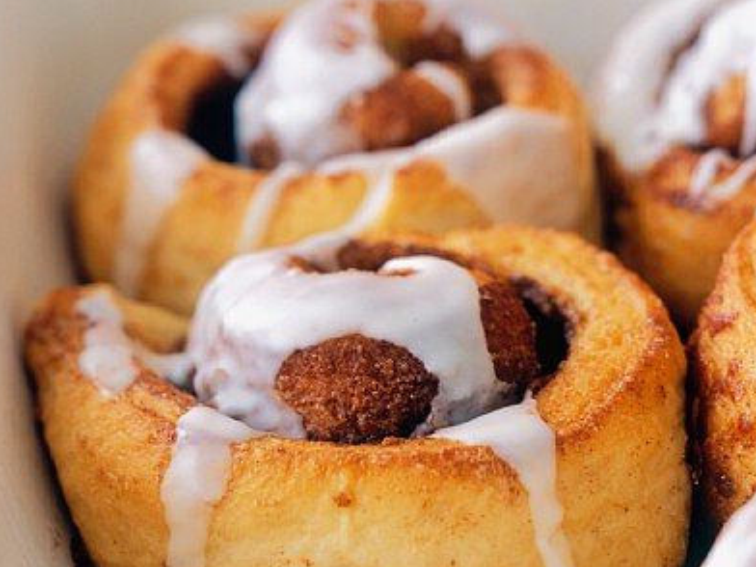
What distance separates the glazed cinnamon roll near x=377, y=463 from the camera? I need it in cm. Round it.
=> Looks like 56 cm.
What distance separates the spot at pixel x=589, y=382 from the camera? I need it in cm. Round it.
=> Looks like 58 cm.
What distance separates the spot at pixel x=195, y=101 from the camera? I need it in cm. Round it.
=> Looks like 68 cm.
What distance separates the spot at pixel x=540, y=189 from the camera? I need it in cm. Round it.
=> Looks like 65 cm.
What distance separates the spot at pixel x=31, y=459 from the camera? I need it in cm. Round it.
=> Looks like 60 cm.
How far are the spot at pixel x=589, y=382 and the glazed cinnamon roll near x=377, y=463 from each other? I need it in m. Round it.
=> I'd say 0.04 m.
